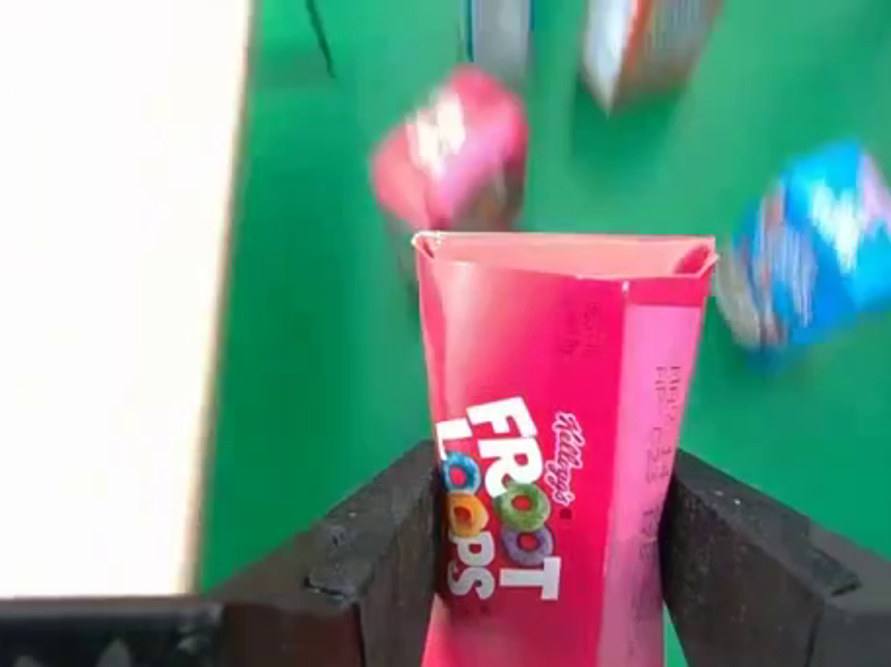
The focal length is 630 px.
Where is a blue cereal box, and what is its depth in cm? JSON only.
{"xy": [825, 254], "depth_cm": 29.2}
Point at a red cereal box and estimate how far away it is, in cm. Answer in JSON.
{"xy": [449, 158], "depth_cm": 29.8}
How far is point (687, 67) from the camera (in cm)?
44.2
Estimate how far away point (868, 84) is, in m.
0.460
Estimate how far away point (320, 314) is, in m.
0.412
